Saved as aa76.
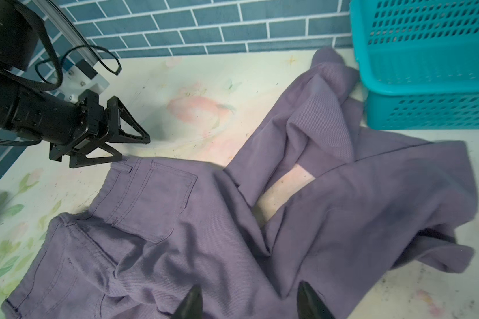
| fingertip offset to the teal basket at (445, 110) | right by 26.7 cm, up by 4.8 cm and forward by 20.5 cm |
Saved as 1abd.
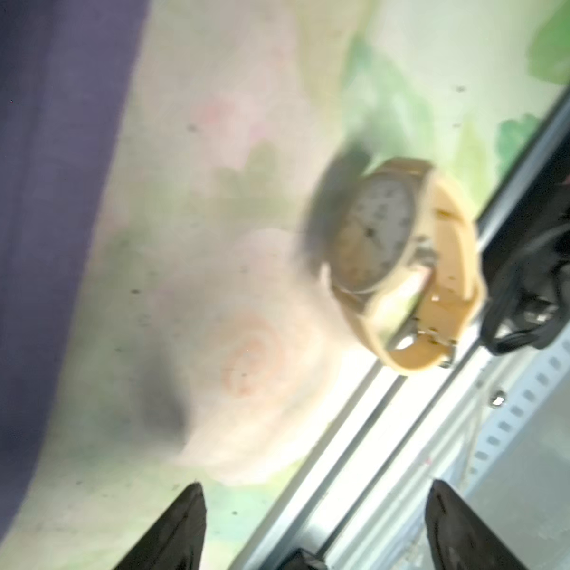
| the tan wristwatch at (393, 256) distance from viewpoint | 7.8 cm |
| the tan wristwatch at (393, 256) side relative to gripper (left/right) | right |
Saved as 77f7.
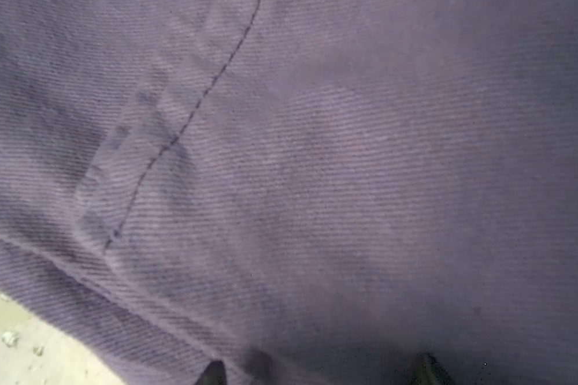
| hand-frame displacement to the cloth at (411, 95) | right by 2.6 cm, up by 5.6 cm and forward by 3.0 cm |
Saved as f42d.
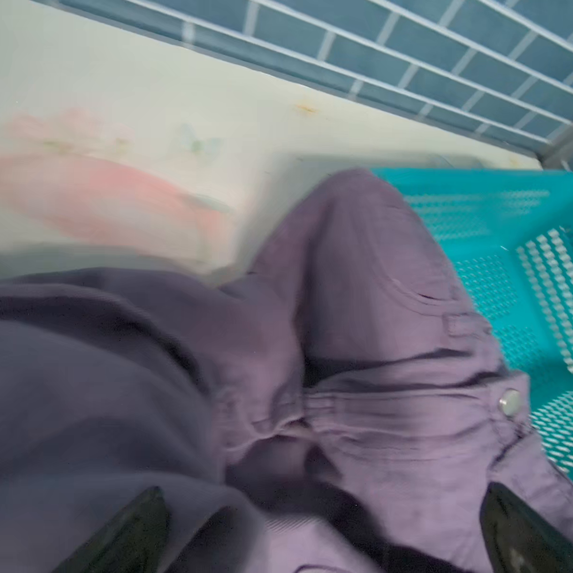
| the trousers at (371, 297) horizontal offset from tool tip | right by 3.2 cm |
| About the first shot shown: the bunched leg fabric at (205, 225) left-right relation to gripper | left |
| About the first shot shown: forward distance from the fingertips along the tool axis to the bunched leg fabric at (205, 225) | 17.1 cm |
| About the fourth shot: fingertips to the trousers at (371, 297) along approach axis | 12.4 cm |
